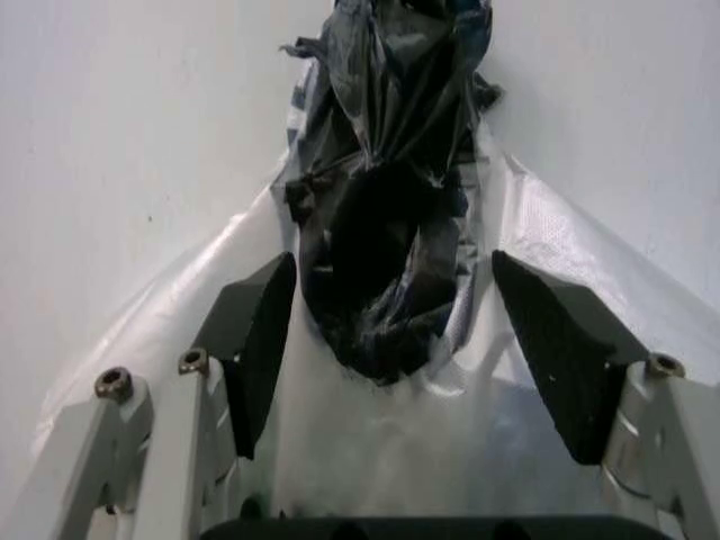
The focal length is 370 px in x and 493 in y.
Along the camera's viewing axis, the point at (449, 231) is 11.8 cm out.
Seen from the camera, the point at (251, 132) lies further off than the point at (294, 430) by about 2.7 cm.
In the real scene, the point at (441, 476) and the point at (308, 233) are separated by 7.9 cm, point to point.
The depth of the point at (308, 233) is 13.2 cm.
